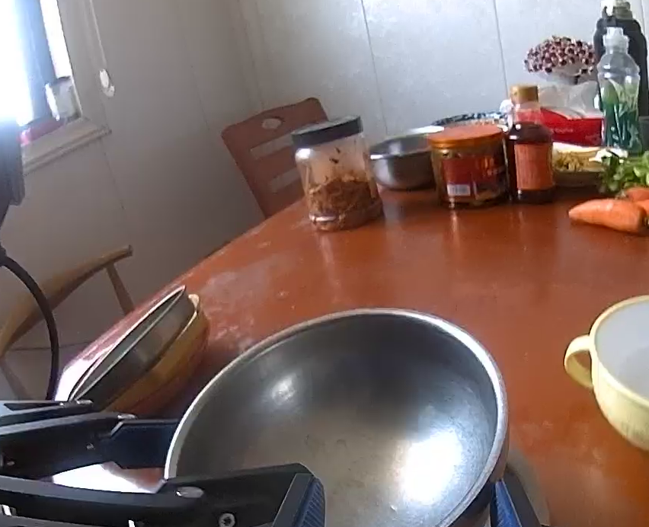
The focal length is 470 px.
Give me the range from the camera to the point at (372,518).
0.148 meters
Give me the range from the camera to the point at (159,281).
1.369 meters
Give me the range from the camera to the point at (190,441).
0.164 meters
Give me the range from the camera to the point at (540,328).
0.319 meters
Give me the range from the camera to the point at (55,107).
1.088 meters
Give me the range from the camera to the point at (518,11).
1.084 meters
